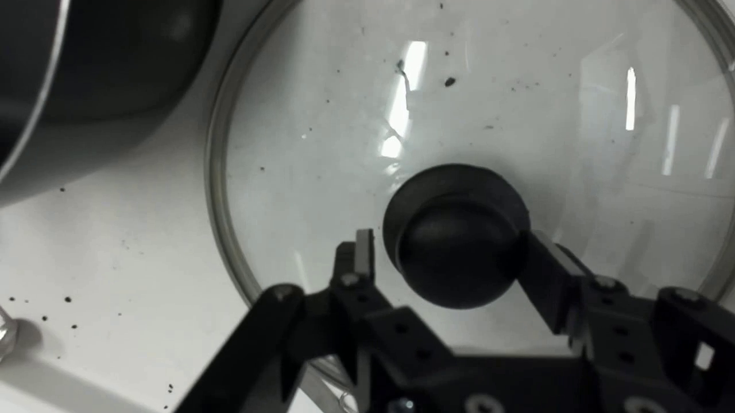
The estimated depth of the point at (384, 366) from the camera is 0.095 m.
Relative to the camera, the point at (270, 18) is deeper than the dark knob at (456, 280) by 0.038 m.
Between the point at (127, 378) and the point at (318, 120), the one more in the foreground is the point at (318, 120).
The point at (581, 232) is at a depth of 0.202 m.
